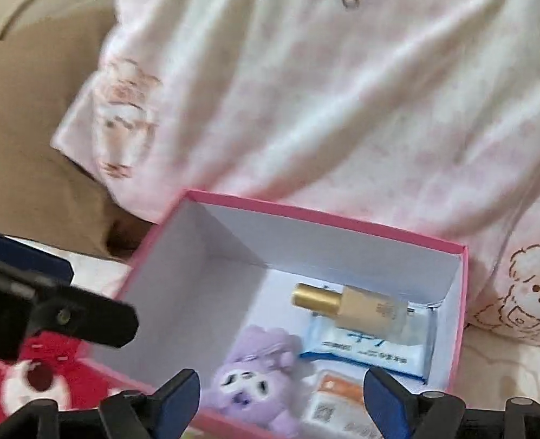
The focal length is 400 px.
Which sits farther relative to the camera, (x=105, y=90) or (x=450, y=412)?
(x=105, y=90)

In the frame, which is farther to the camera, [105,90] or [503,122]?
[105,90]

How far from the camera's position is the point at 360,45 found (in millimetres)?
321

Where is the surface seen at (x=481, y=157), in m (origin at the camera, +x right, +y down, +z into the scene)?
(0.178, -0.059, 0.312)

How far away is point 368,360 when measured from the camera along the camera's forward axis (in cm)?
36.0

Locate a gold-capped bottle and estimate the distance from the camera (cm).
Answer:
(350, 309), 36.7 cm

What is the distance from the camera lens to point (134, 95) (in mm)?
410

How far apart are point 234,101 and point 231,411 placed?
287 millimetres

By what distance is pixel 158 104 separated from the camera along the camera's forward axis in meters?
0.402

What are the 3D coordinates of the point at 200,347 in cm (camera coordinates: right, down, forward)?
(-7.4, 13.3, 41.0)

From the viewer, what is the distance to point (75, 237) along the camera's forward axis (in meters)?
0.502

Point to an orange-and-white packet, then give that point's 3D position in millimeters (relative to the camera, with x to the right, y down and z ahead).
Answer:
(334, 407), at (56, 159, 318)

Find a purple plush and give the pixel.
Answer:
(251,384)

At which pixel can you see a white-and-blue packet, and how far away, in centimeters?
(367, 344), 37.1 centimeters

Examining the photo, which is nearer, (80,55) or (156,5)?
(156,5)

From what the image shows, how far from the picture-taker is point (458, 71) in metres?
0.293

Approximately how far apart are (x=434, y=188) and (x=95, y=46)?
0.437 meters

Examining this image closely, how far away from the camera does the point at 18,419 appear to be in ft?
0.225

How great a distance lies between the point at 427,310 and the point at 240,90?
0.287 metres

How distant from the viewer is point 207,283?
467mm

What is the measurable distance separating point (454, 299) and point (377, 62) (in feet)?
0.709
